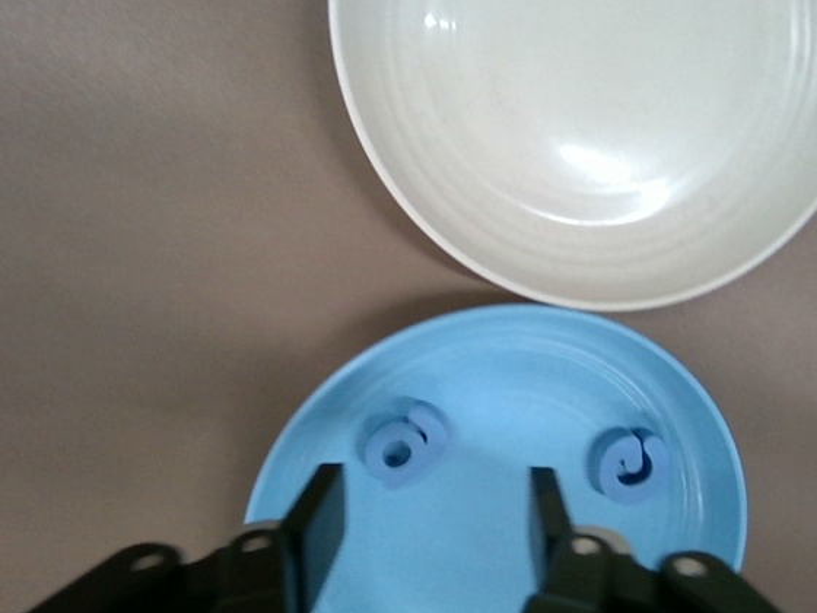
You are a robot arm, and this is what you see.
### Self-check: in my camera frame, up or down to aim at the blue plate at x=686, y=407?
Up.

### How deep is the blue plate at x=686, y=407 relative to the fingertips, in the gripper's pointing direction?
Approximately 6.1 cm.

### How far laterally do the gripper fingers have to travel to be aligned with the blue plate at x=686, y=407?
9.6 cm to the right.

